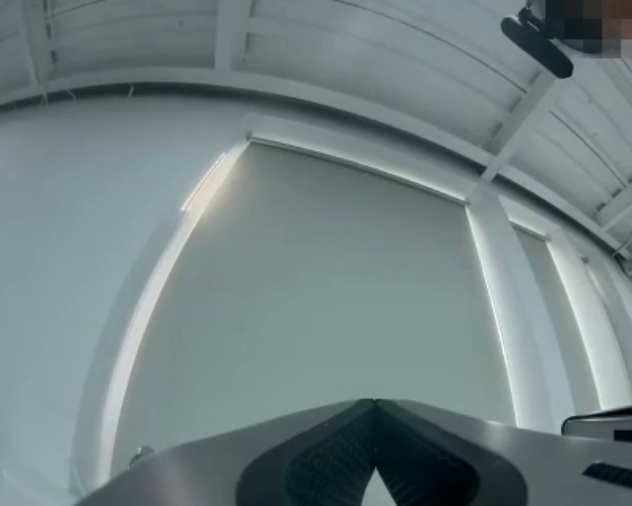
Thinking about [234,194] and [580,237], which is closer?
[234,194]

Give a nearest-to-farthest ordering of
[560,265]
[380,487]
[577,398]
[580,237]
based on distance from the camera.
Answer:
[380,487] < [577,398] < [560,265] < [580,237]

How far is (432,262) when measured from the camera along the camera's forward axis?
1.141 m

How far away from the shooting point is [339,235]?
1.134 meters

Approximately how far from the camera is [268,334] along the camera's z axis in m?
0.802

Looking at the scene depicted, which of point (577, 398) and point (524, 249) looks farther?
point (524, 249)

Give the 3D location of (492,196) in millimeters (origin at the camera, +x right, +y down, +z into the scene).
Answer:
(1243, -456, 1402)

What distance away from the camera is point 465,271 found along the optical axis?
1150 millimetres

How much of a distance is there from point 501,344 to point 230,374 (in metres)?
1.219

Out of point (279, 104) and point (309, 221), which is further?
point (279, 104)

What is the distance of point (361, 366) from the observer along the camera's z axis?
2.525 feet

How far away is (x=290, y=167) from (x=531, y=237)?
2.063 meters

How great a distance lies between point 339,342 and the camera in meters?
0.817

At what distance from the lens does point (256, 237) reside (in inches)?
41.47

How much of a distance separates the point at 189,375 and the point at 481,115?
86.10 inches

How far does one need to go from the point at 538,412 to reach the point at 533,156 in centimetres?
196.4

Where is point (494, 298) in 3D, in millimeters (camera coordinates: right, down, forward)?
(979, 242, 1057)

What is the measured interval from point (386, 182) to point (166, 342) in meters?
1.440

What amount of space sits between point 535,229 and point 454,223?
1.025 m

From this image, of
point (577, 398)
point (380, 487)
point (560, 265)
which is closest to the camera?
point (380, 487)

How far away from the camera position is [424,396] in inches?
28.14

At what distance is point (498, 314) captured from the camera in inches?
39.05

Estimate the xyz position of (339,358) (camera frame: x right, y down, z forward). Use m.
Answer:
(0.071, 0.368, 0.779)
